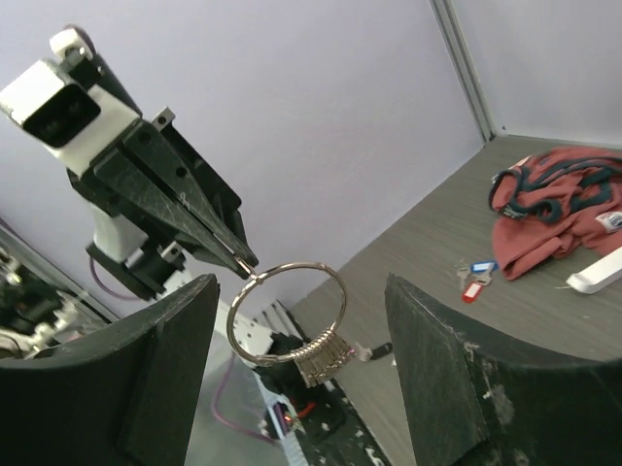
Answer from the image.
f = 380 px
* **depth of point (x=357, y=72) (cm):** 85.7
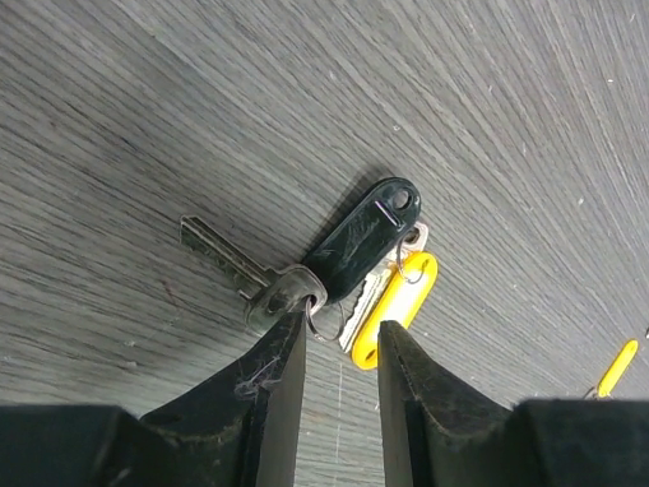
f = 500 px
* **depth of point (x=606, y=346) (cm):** 32.0
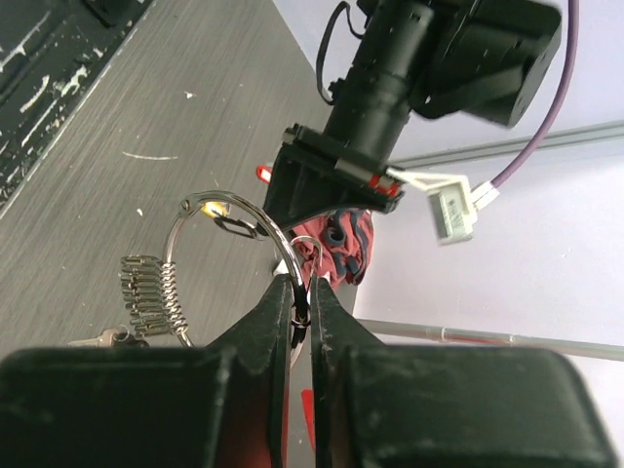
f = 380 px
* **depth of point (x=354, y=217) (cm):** 78.7
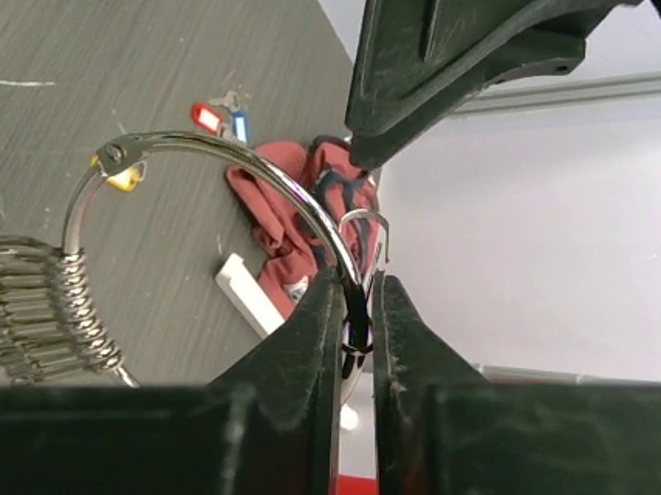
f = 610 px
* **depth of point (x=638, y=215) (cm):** 85.9
